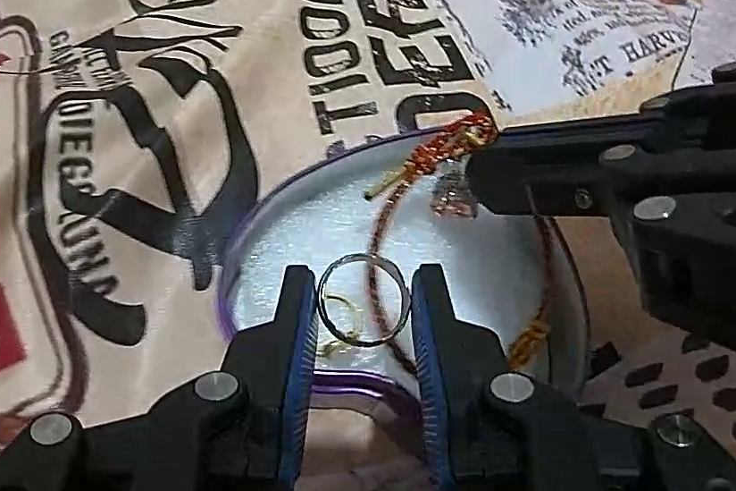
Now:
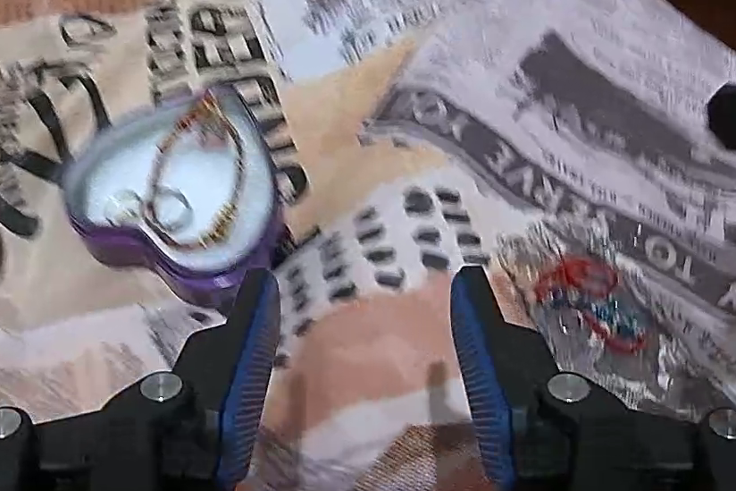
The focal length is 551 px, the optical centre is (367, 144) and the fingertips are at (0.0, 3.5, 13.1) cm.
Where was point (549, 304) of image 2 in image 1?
out of view
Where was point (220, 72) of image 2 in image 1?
[415, 86]
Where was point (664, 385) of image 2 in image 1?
out of view
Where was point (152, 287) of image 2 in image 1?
[365, 437]
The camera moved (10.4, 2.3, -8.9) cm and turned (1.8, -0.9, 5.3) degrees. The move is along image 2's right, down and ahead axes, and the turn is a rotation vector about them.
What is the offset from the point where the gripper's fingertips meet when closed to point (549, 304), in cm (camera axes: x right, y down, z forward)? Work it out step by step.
Same point in image 1: out of view, so can't triangulate
Depth: about 18.7 cm
Right of the camera: about 6.6 cm
Down from the camera: about 5.8 cm
From the fingertips = (right, down, depth) - fingertips = (6.6, 5.8, 18.7) - (0.0, 3.5, 13.1) = (6.6, 2.3, 5.6) cm
Between the fingers? no
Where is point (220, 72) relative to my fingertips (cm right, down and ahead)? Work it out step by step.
Same point in image 1: (415, 86)
Lens distortion: small
Corrected for the turn = (415, 86) rotated by (-1.8, 0.9, -5.3) degrees = (419, 99)
Disparity in x = 419 - 220 = 199 px
Pixels from centre = 419 - 367 = 52 px
Depth = (focal length * move right - pixels from centre * move ahead) / disparity = (551 * 10.4 - 52 * (-8.9)) / 199 = (5730.4 - (-462.8)) / 199 = 6193.2 / 199 = 31.1 cm
Right of the camera: about -8.6 cm
Down from the camera: about -4.2 cm
From the fingertips = (right, down, depth) - fingertips = (-8.6, -4.2, 31.1) - (0.0, 3.5, 13.1) = (-8.6, -7.7, 18.0) cm
Between the fingers? no
